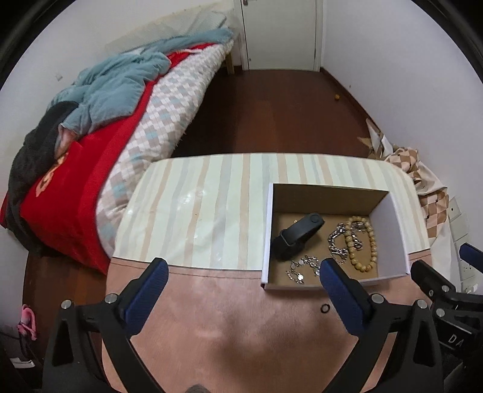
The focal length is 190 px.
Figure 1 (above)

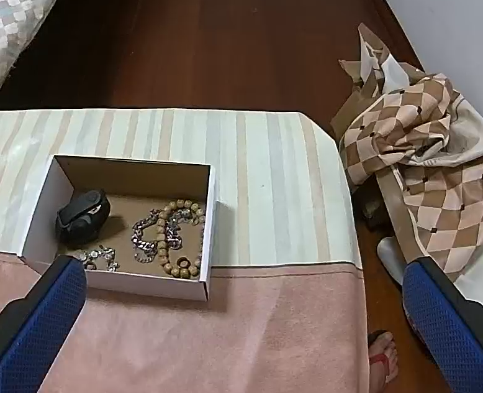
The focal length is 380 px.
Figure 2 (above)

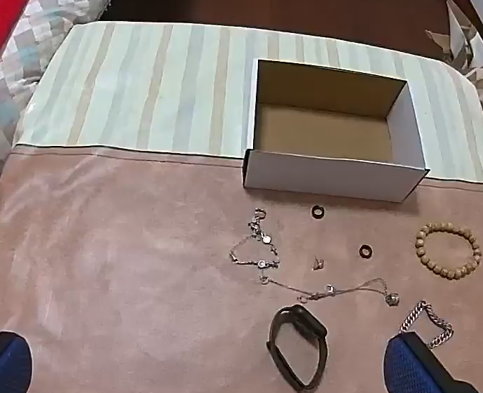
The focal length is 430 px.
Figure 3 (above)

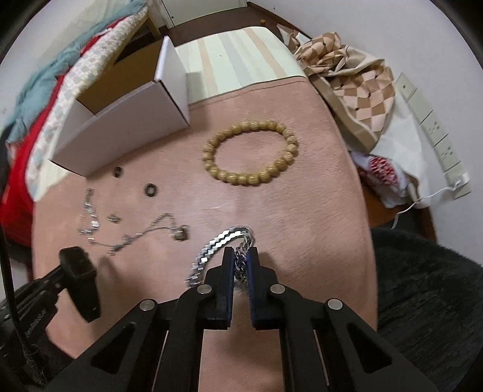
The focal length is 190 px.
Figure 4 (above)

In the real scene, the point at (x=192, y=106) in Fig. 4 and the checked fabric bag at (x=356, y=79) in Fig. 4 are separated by 58.6 cm, point to point.
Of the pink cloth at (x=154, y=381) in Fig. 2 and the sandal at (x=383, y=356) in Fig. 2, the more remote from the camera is the sandal.
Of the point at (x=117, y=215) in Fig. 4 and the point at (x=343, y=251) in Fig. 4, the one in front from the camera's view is the point at (x=343, y=251) in Fig. 4.
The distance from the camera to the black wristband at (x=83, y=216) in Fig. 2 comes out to 37.0 cm.
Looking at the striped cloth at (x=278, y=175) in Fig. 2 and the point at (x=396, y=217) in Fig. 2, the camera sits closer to the striped cloth at (x=278, y=175) in Fig. 2.
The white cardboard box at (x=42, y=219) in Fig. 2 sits 36.0 cm from the camera.
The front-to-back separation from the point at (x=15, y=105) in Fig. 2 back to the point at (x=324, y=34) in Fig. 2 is 22.3 cm.
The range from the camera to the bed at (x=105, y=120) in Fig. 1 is 42.4 cm.
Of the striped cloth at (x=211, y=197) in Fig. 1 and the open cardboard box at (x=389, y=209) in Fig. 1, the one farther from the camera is the striped cloth.
